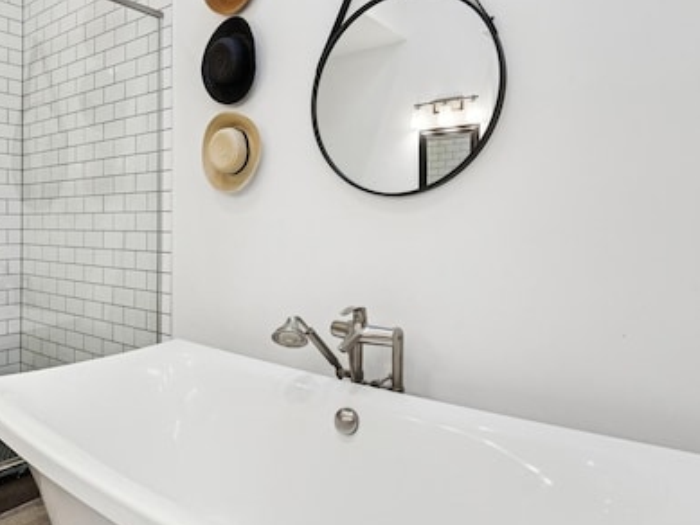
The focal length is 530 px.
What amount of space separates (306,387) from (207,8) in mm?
1609

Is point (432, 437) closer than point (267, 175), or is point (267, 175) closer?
point (432, 437)

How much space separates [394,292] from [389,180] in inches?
13.8

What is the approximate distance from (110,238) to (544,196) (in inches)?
69.8

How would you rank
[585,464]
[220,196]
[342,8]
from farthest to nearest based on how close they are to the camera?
[220,196], [342,8], [585,464]

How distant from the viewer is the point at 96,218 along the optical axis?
2.23 m

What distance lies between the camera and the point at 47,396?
147cm

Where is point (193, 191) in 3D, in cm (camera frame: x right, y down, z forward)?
(-69, -31, 225)

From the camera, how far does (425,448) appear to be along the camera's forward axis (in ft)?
4.56

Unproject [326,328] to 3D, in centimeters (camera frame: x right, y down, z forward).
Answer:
(-9, 22, 188)

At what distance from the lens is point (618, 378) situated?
4.68ft

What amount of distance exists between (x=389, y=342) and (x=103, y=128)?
158 cm

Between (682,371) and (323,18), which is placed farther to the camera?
(323,18)

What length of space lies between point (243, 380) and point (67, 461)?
2.37 ft

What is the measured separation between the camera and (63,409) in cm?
150

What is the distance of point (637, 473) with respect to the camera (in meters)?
1.17

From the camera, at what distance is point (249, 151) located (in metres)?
1.99

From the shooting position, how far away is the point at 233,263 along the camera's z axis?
6.95 ft

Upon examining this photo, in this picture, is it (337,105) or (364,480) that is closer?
(364,480)

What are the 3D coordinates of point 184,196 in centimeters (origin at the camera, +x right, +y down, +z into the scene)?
(-74, -29, 228)

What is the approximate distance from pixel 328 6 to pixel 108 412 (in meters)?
1.53

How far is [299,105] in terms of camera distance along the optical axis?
189cm

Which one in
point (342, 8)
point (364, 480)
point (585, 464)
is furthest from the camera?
point (342, 8)
